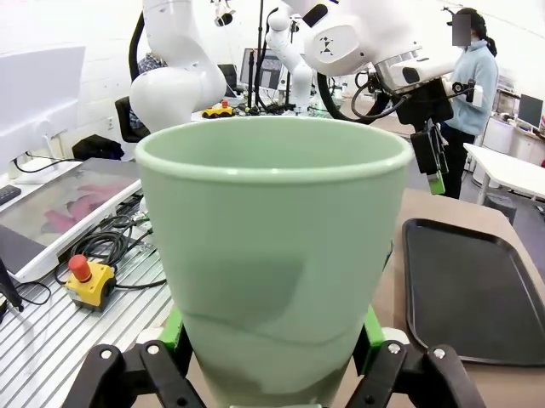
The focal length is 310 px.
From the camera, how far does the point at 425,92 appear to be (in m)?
0.385

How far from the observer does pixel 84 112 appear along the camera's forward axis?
230.4cm

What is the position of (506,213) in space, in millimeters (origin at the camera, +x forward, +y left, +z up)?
(1885, -1796, -21)

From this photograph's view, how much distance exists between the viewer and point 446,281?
0.421m

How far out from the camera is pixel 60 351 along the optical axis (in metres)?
0.401

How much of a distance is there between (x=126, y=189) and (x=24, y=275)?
40.1 cm

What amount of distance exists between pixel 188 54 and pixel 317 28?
0.301 m

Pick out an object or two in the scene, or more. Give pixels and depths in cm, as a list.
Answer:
- tumbler [272, 254]: 6.2 cm

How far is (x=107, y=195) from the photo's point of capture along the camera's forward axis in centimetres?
77.1

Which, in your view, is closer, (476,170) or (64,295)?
(64,295)

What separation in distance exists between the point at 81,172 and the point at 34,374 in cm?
73.9

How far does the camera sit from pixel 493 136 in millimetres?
3010

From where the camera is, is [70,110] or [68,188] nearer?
[68,188]

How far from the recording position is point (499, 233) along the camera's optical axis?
568mm

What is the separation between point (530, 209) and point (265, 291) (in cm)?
421.3

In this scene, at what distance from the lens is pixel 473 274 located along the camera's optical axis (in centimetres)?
43.9

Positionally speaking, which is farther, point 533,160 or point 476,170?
point 476,170

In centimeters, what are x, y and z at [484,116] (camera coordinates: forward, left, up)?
(147.5, -127.4, 56.8)
